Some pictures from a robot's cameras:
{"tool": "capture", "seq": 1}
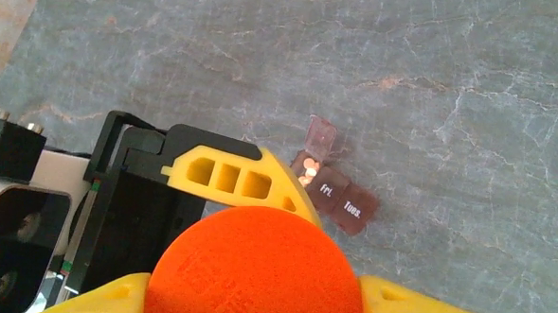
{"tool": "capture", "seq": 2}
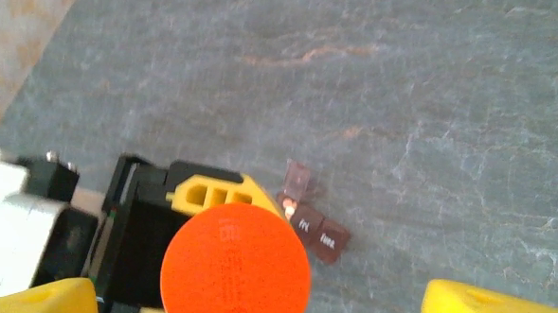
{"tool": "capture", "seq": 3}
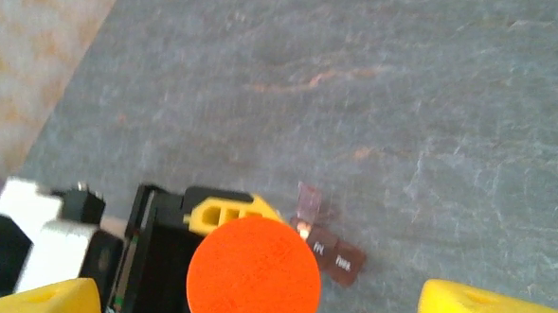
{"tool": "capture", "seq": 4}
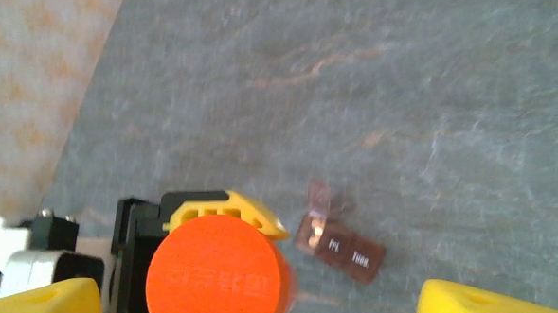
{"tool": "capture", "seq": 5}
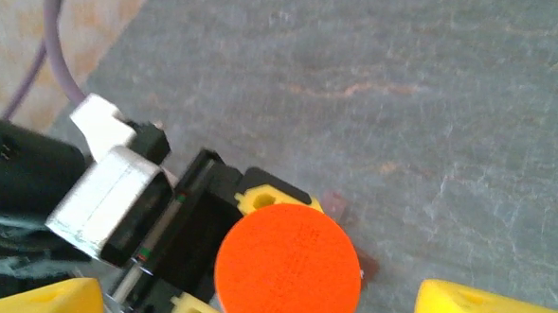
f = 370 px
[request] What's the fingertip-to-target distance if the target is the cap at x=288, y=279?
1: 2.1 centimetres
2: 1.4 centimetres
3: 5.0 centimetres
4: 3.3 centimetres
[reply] 4
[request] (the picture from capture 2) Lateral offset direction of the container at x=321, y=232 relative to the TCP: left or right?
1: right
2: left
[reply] 1
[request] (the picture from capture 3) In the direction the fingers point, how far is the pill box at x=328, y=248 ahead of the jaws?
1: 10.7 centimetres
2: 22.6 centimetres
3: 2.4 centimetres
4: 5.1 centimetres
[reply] 2
